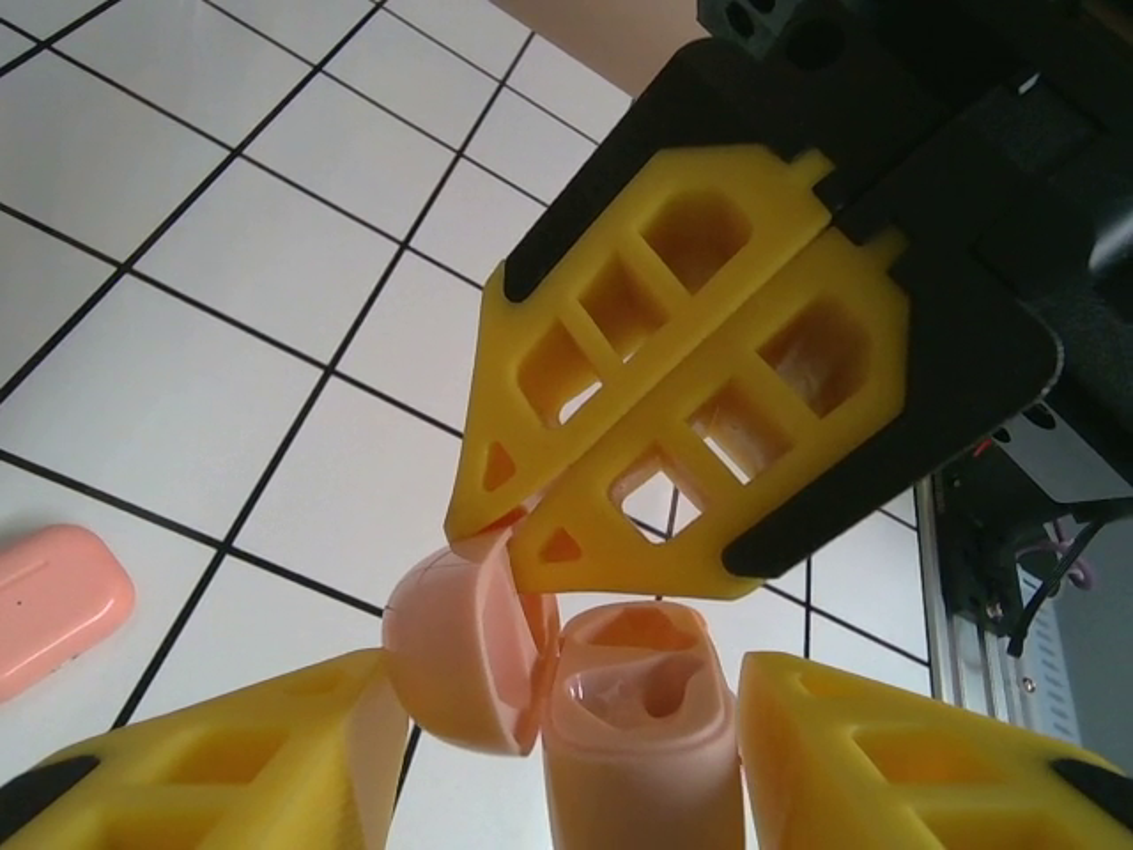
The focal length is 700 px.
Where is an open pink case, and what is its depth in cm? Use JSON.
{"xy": [638, 762], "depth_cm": 7.0}
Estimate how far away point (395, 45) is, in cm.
48.2
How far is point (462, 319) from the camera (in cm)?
39.5
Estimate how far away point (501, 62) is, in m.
0.533
